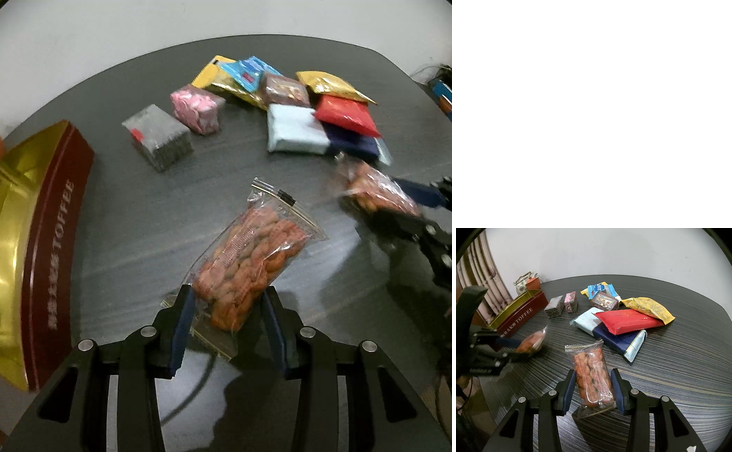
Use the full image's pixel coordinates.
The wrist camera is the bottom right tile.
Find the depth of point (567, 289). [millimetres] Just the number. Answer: 346
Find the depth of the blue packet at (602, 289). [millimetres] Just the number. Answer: 199
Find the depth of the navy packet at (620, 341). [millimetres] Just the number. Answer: 138
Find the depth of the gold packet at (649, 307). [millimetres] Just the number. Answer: 146
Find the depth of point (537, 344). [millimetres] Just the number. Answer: 157
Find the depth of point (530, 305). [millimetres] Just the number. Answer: 258
